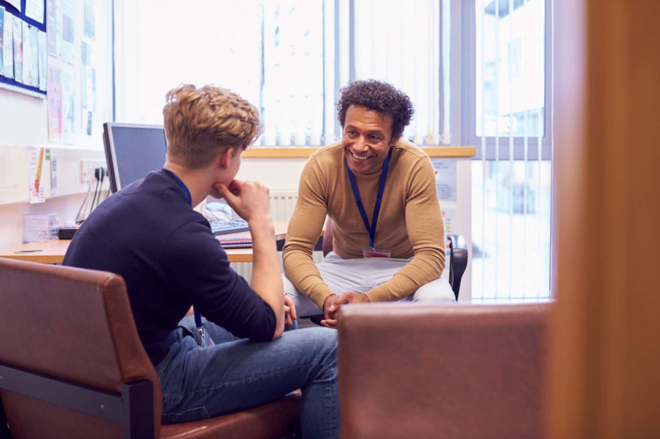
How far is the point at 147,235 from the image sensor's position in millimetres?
1118

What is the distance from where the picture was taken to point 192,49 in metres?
3.45

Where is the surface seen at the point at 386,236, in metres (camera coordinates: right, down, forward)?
(0.20, 0.06, 2.06)

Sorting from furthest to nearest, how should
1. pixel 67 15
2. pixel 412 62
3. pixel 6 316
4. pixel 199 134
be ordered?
pixel 412 62, pixel 67 15, pixel 199 134, pixel 6 316

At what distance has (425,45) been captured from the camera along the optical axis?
3.39 metres

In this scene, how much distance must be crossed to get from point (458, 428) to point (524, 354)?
131 mm

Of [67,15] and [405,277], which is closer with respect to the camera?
[405,277]

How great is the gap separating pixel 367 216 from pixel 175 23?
2103 mm

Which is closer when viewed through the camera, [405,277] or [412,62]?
[405,277]

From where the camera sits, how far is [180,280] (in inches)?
44.3

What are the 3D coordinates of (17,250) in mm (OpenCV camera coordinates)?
(-1069, 105, 1993)

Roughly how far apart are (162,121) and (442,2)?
1772 millimetres

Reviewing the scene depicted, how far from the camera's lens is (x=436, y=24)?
3.38 m

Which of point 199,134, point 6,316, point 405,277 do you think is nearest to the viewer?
point 6,316

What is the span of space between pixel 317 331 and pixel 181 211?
40 cm

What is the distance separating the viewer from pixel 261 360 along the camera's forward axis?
48.4 inches

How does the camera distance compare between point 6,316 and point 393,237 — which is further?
point 393,237

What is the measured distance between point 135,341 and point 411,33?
284 cm

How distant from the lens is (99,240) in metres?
1.14

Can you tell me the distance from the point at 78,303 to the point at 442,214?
8.83 feet

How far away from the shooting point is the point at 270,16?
11.2ft

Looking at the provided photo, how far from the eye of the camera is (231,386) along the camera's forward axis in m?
1.20

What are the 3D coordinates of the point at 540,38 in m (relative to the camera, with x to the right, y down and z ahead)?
(1.20, -1.03, 3.31)
